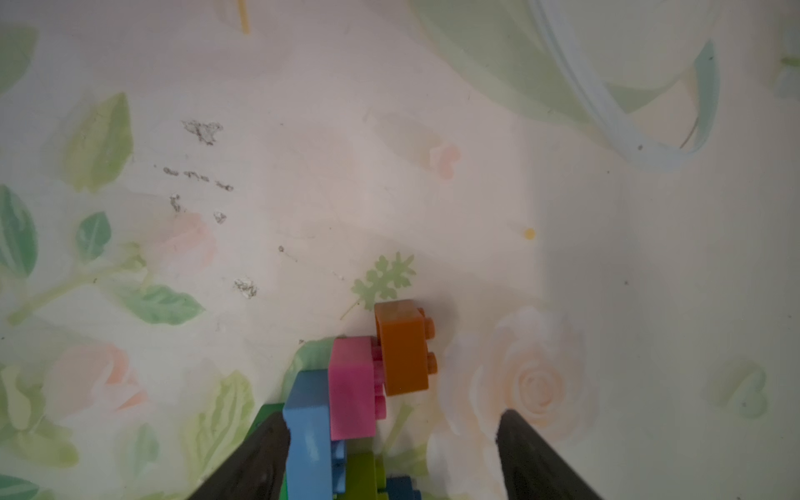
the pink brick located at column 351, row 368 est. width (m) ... 0.02
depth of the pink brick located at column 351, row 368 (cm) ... 12
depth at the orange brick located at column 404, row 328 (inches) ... 5
